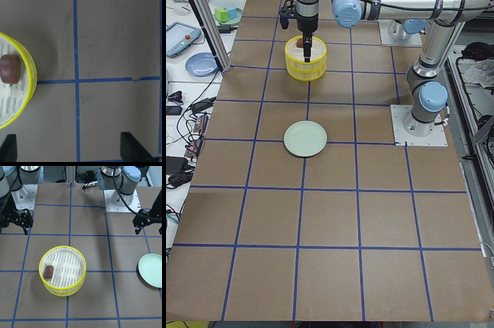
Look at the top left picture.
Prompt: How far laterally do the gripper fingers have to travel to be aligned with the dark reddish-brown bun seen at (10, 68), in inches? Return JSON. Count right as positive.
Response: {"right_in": -4.0}

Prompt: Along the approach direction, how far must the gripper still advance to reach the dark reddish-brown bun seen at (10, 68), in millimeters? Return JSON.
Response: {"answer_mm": 192}

